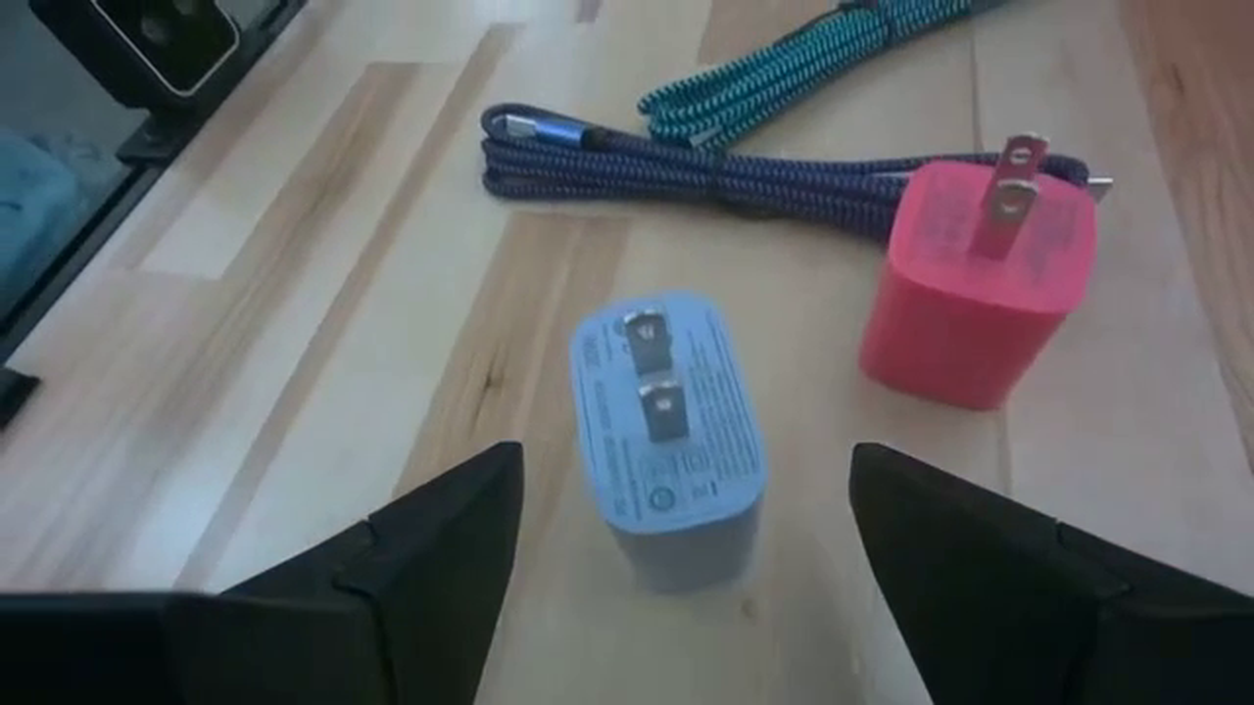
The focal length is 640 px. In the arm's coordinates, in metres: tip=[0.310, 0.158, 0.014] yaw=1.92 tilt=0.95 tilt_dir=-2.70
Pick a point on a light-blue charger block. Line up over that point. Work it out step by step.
Light-blue charger block: pixel (667, 435)
Going straight down, the gripper lands at: (691, 465)
Error right in the image ≈ -0.004 m
Error up in the image ≈ -0.001 m
Image right, in the arm's axes = (cos(yaw), sin(yaw)) = (cos(1.92), sin(1.92)) = (-0.342, 0.940)
Image up, in the arm's axes = (-sin(yaw), cos(yaw)) = (-0.940, -0.342)
Move = error right × image right + error up × image up = -0.004 × (-0.342, 0.940) + (-0.001) × (-0.940, -0.342) = (0.002, -0.003) m
Target = tip + move = (0.310, 0.158) + (0.002, -0.003) = (0.312, 0.155) m
Length of the move = √(0.002² + (-0.003)²) = 0.004 m
Lined up before the move (within 0.02 m)? 0.004 < 0.02, so yes
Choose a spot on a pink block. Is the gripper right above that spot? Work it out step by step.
Pink block: pixel (974, 284)
Going straight down, the gripper lands at: (691, 465)
Error right in the image ≈ 0.053 m
Error up in the image ≈ 0.029 m
Image right, in the arm's axes = (cos(yaw), sin(yaw)) = (cos(1.92), sin(1.92)) = (-0.342, 0.940)
Image up, in the arm's axes = (-sin(yaw), cos(yaw)) = (-0.940, -0.342)
Move = error right × image right + error up × image up = 0.053 × (-0.342, 0.940) + 0.029 × (-0.940, -0.342) = (-0.045, 0.040) m
Target = tip + move = (0.310, 0.158) + (-0.045, 0.040) = (0.265, 0.198) m
Length of the move = √((-0.045)² + 0.040²) = 0.060 m
Lined up (within 0.02 m)? 0.060 ≥ 0.02, so no
